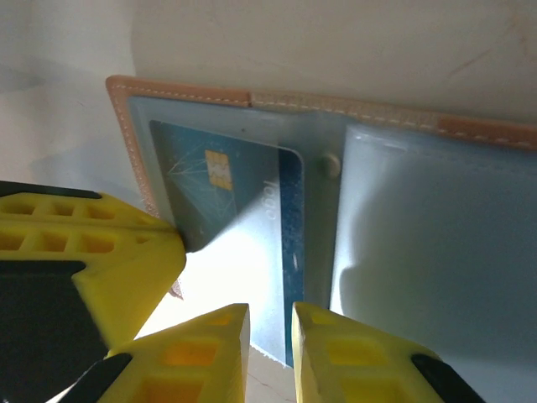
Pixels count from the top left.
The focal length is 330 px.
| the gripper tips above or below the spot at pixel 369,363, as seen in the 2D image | above |
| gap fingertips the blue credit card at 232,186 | 3.9 cm |
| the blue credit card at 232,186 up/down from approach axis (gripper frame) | up by 3.4 cm |
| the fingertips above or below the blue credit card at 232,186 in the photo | below |
